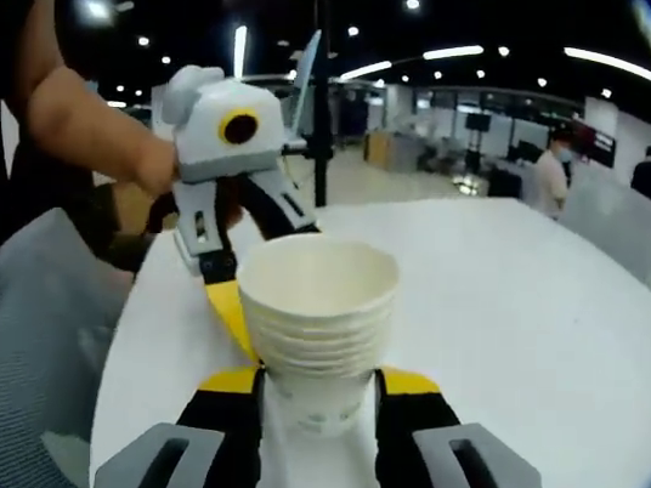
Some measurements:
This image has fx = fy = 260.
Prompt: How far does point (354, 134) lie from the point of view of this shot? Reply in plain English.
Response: Point (354, 134) is at a depth of 580.2 cm.

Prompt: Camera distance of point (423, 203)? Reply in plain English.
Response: Point (423, 203) is at a depth of 66.1 cm.

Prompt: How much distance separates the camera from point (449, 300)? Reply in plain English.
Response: The estimated depth of point (449, 300) from the camera is 30.0 cm.

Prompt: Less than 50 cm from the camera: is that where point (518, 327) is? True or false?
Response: true

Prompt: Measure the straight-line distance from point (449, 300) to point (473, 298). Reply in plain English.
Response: The distance separating point (449, 300) and point (473, 298) is roughly 4.0 cm.

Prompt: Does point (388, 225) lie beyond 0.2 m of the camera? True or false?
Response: true

